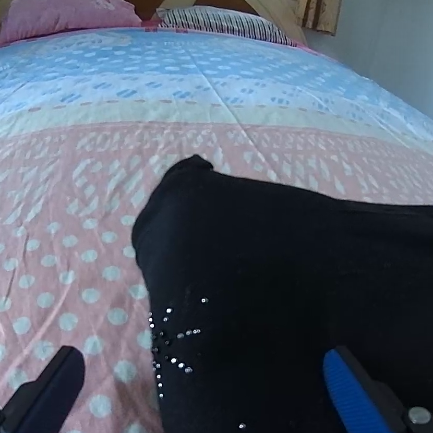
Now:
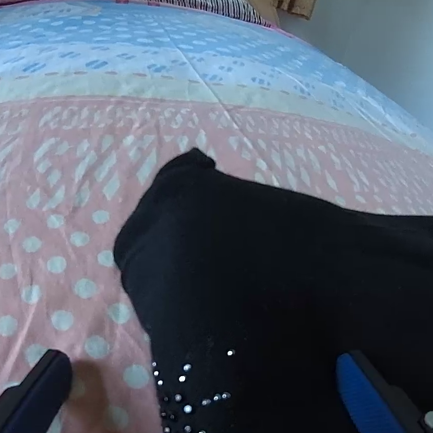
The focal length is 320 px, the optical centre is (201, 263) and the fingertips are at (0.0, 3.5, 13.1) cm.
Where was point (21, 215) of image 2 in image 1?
[62, 219]
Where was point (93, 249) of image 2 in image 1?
[120, 244]
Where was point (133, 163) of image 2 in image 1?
[157, 177]
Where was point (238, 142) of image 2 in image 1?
[252, 157]
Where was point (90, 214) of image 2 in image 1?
[119, 218]
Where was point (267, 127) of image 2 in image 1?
[281, 141]
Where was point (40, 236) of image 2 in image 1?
[77, 235]
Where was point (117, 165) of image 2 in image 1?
[143, 180]
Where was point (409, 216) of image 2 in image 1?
[411, 206]
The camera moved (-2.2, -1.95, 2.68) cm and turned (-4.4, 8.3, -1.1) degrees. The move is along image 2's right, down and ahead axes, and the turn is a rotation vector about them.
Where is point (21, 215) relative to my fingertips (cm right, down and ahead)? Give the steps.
Match in image 1: (62, 219)
Lens distortion: large, but it has little effect on this depth
Without the rotation = (62, 219) rotated by (4.4, -8.3, 1.1) degrees = (1, 186)
Parallax in y = 186 - 215 = -29 px
Pixels from centre = 186 - 263 = -77 px
Depth = (focal length · move down - pixels from centre · move ahead) / parallax = (320 · (-1.95) - (-77) · 2.68) / (-29) = (-624 - (-206.36)) / (-29) = -417.64 / (-29) = 14.4 cm
Right of the camera ≈ -9.2 cm
Down from the camera ≈ -2.5 cm
From the fingertips = (right, down, depth) - fingertips = (-9.2, -2.5, 14.4) - (0.0, 3.5, 13.1) = (-9.2, -6.0, 1.3) cm
Between the fingers? no
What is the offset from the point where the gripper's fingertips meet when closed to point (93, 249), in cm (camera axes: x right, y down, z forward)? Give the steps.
Match in image 1: (120, 244)
Lens distortion: small
Without the rotation = (120, 244) rotated by (4.4, -8.3, 1.1) degrees = (68, 215)
Parallax in y = 215 - 249 = -34 px
Pixels from centre = 215 - 263 = -48 px
Depth = (focal length · move down - pixels from centre · move ahead) / parallax = (320 · (-1.95) - (-48) · 2.68) / (-34) = (-624 - (-128.64)) / (-34) = -495.36 / (-34) = 14.6 cm
Right of the camera ≈ -5.1 cm
Down from the camera ≈ -0.7 cm
From the fingertips = (right, down, depth) - fingertips = (-5.1, -0.7, 14.6) - (0.0, 3.5, 13.1) = (-5.1, -4.2, 1.5) cm
Between the fingers? no
